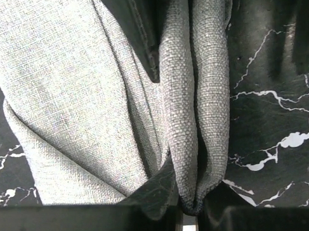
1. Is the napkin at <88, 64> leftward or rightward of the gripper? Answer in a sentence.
Compared with the jaws, the napkin at <88, 64> is off to the left.
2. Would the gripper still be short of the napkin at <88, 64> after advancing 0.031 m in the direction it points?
Yes.
